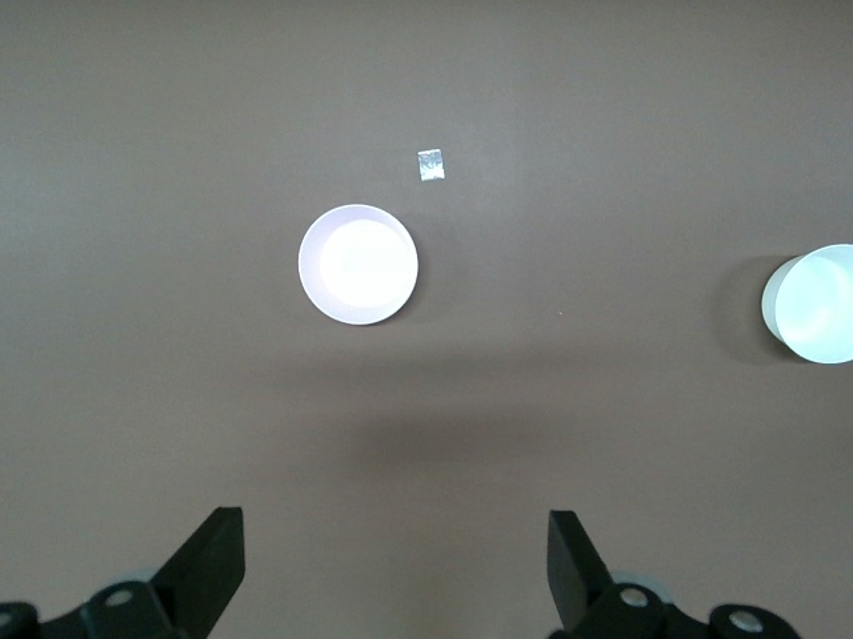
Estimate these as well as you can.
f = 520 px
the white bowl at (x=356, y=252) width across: 122 mm
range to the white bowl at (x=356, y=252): 552 mm
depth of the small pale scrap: 537 mm
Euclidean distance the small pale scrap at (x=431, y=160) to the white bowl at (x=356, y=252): 124 mm
